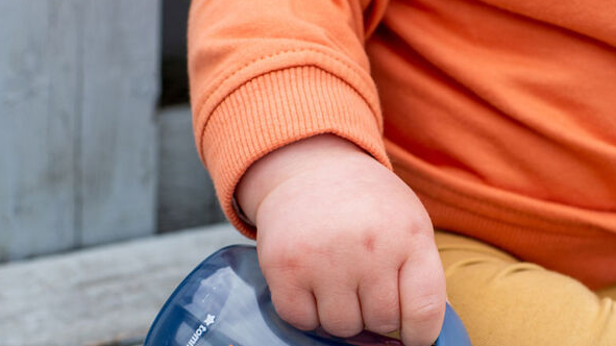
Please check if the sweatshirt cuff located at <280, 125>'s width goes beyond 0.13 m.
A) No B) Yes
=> A
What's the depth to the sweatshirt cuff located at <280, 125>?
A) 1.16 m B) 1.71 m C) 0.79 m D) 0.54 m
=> D
